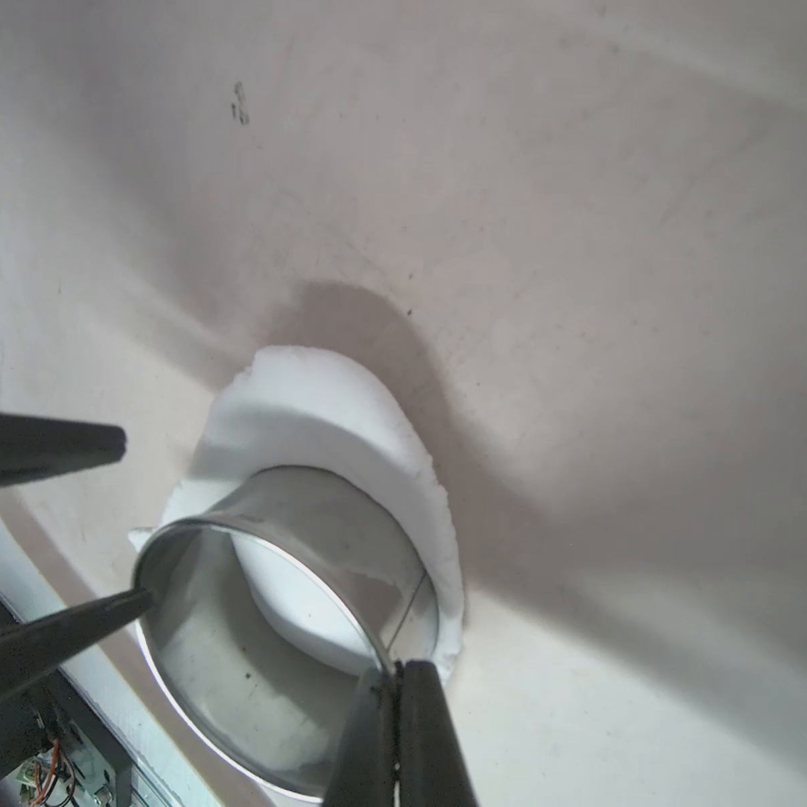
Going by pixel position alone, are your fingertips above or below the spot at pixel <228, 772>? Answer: above
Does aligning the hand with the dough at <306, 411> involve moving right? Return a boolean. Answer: false
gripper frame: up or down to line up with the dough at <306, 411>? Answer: up
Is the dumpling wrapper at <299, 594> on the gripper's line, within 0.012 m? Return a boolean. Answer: false
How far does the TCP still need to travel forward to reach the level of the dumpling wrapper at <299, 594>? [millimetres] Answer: approximately 35 mm
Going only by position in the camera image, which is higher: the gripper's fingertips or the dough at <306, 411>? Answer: the dough at <306, 411>
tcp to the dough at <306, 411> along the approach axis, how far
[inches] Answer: approximately 1.5 in
